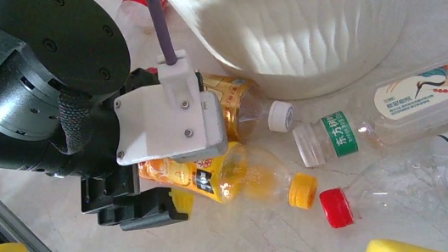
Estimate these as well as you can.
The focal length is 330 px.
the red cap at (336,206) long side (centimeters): 3.2
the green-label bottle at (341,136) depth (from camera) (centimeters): 28.9
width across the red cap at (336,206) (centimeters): 2.0
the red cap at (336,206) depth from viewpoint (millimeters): 270
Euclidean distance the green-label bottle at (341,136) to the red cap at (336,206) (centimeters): 6.1
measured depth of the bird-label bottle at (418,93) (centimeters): 26.3
